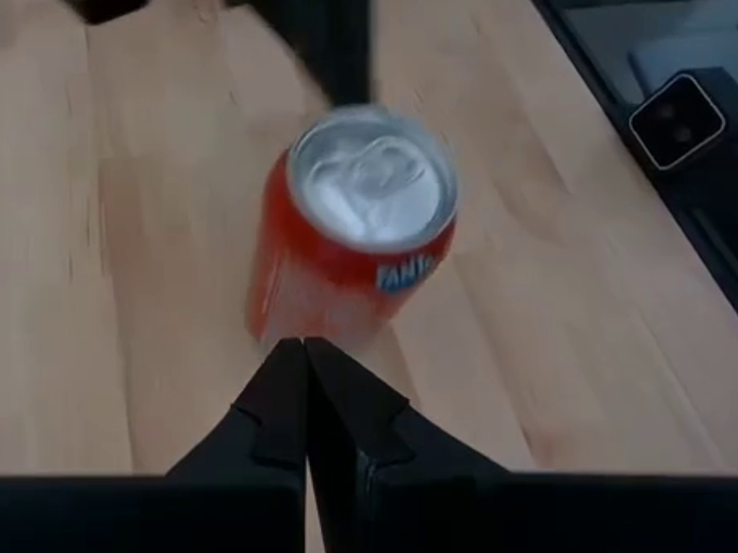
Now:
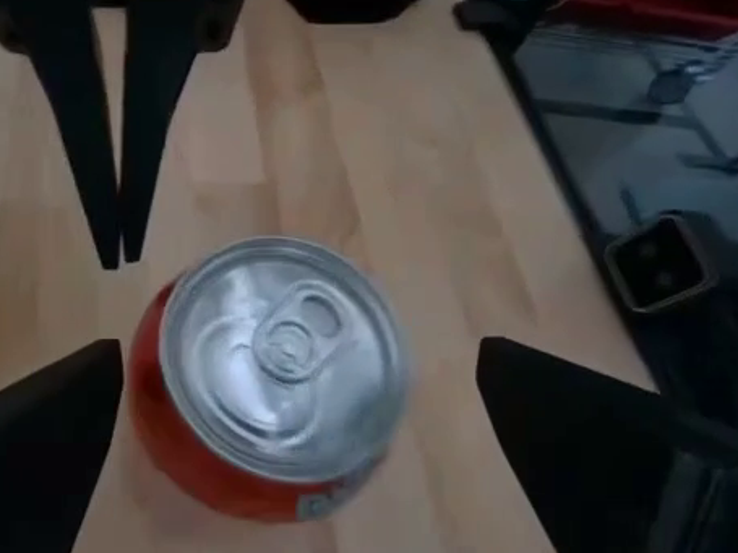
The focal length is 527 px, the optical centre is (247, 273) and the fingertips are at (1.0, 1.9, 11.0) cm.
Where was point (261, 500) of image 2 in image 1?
[356, 283]
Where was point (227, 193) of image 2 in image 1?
[280, 122]
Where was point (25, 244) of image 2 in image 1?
[124, 189]
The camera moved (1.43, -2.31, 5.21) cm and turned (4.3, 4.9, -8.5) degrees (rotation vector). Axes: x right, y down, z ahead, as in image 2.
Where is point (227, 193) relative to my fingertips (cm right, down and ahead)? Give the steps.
In image 1: (280, 122)
Lens distortion: small
Corrected for the turn = (280, 122) rotated by (-4.3, -4.9, 8.5) degrees = (253, 167)
Parallax in x = 253 - 227 = 26 px
Pixels from centre = 253 - 247 = 6 px
Depth = (focal length · move right - pixels from centre · move ahead) / parallax = (527 · 1.43 - 6 · 5.21) / 26 = (753.61 - 31.26) / 26 = 722.35 / 26 = 27.8 cm
Right of the camera = (x - centre x) · depth / focal length = (227 - 247) · 27.8 / 527 = -1.1 cm
Down from the camera = (y - centre y) · depth / focal length = (193 - 273) · 27.8 / 527 = -4.2 cm
Offset = (right, down, depth) - fingertips = (-1.1, -4.2, 27.8) - (1.0, 1.9, 11.0) = (-2.1, -6.1, 16.8) cm
Would closing now pinch that exact spot? no
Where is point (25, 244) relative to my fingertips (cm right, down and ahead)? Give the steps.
In image 1: (124, 189)
Lens distortion: small
Corrected for the turn = (124, 189) rotated by (-4.3, -4.9, 8.5) degrees = (88, 207)
Parallax in x = 88 - 25 = 63 px
Pixels from centre = 88 - 247 = -159 px
Depth = (focal length · move right - pixels from centre · move ahead) / parallax = (527 · 1.43 - (-159) · 5.21) / 63 = (753.61 - (-828.39)) / 63 = 1582 / 63 = 25.1 cm
Right of the camera = (x - centre x) · depth / focal length = (25 - 247) · 25.1 / 527 = -10.6 cm
Down from the camera = (y - centre y) · depth / focal length = (244 - 273) · 25.1 / 527 = -1.4 cm
Offset = (right, down, depth) - fingertips = (-10.6, -1.4, 25.1) - (1.0, 1.9, 11.0) = (-11.6, -3.3, 14.1) cm
Would closing now pinch that exact spot? no
